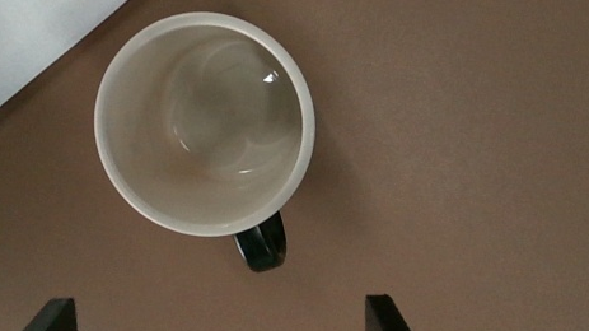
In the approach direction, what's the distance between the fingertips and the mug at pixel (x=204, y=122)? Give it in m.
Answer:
0.135
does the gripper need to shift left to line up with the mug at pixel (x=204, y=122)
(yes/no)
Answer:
yes
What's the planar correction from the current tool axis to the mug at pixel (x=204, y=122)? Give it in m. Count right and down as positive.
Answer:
[-0.018, -0.045]
